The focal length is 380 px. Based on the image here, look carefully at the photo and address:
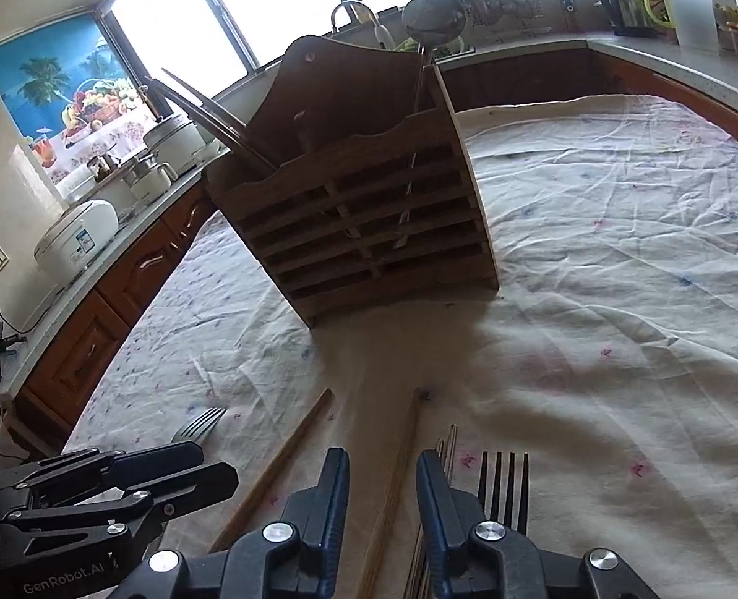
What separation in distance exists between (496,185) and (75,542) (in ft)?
1.25

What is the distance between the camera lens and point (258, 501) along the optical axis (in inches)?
6.99

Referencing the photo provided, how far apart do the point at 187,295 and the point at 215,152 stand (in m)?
1.34

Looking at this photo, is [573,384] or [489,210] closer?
[573,384]

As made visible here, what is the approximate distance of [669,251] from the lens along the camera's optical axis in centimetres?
18.5

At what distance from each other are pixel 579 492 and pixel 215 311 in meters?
0.36

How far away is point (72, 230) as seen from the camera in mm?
1021

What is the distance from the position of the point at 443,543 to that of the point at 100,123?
2.35 meters

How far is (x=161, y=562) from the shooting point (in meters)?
0.06

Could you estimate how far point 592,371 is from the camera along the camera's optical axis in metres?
0.15

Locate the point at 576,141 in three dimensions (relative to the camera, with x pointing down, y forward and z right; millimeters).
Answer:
(-180, 344, 219)

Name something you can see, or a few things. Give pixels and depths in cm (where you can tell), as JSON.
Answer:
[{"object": "white cloth", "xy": [648, 319], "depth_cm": 15.9}, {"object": "tropical fruit poster", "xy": [62, 93]}, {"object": "white rice cooker", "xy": [76, 240], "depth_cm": 103.9}]

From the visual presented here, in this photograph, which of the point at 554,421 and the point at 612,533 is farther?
the point at 554,421

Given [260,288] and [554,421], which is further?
[260,288]

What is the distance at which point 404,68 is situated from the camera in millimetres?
204

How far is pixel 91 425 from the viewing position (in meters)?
0.33

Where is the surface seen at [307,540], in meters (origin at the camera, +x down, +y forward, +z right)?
(0.054, 0.073, -0.014)

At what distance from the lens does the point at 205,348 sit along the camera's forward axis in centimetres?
32.2
